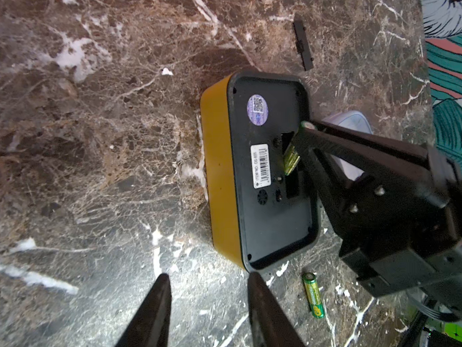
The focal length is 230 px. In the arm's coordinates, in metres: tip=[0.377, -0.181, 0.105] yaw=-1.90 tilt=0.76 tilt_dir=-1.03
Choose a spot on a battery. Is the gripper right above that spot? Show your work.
Battery: pixel (310, 283)
Where the gripper would land: (146, 238)
Gap right in the picture: about 0.184 m
Gap up in the picture: about -0.069 m
Picture right, in the arm's axes = (cos(yaw), sin(yaw)) = (cos(-1.90), sin(-1.90)) = (-0.323, -0.946)
Picture up, in the arm's axes = (-sin(yaw), cos(yaw)) = (0.946, -0.323)
Move = gap right * picture right + gap up * picture up = 0.184 * (-0.323, -0.946) + (-0.069) * (0.946, -0.323) = (-0.125, -0.152) m
Goal = tip + move = (0.377, -0.181) + (-0.125, -0.152) = (0.252, -0.333) m
Distance to move = sqrt((-0.125)^2 + (-0.152)^2) = 0.197 m
Lined up (within 0.02 m)? 0.197 >= 0.02, so no
